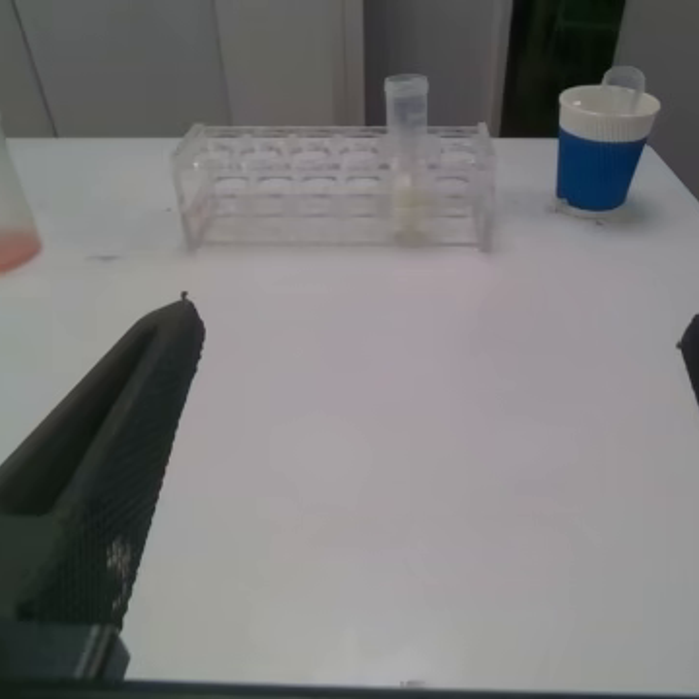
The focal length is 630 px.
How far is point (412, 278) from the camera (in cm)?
46.0
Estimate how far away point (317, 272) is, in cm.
46.8
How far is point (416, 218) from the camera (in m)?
0.484
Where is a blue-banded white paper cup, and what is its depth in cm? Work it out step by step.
Pixel: (608, 113)
Edge pixels: (604, 211), (610, 83)
Apparent size = sqrt((610 - 604)**2 + (211 - 83)**2) = 128 px
Real size ~ 10.0 cm
Distance from the camera = focal length * real size / apparent size = 630 * 10.0 / 128 = 49.2 cm
